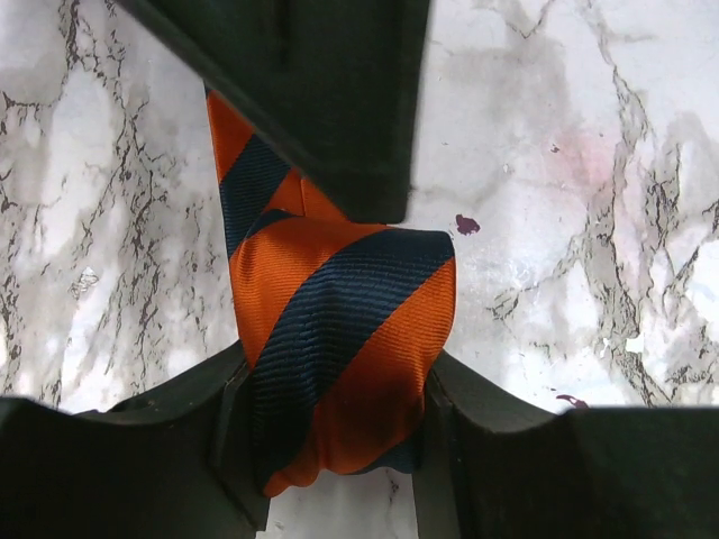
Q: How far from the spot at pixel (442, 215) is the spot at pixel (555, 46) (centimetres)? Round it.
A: 9 centimetres.
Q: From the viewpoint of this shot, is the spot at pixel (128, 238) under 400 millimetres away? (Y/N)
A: Y.
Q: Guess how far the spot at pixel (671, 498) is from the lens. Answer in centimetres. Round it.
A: 3 centimetres.
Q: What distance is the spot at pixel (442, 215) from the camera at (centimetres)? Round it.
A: 17 centimetres.
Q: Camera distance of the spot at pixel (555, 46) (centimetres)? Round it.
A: 19 centimetres.
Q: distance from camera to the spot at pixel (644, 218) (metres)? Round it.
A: 0.17 metres.
